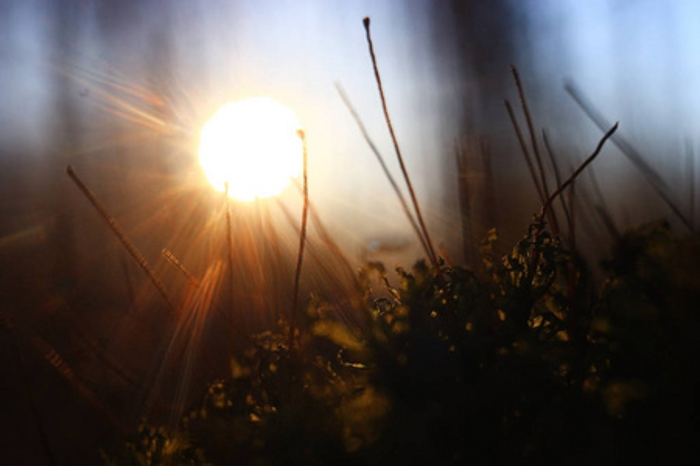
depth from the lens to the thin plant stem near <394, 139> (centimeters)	15.5
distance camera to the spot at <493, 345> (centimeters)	14.8
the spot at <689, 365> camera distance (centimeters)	12.5
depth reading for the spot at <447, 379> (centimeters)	14.6
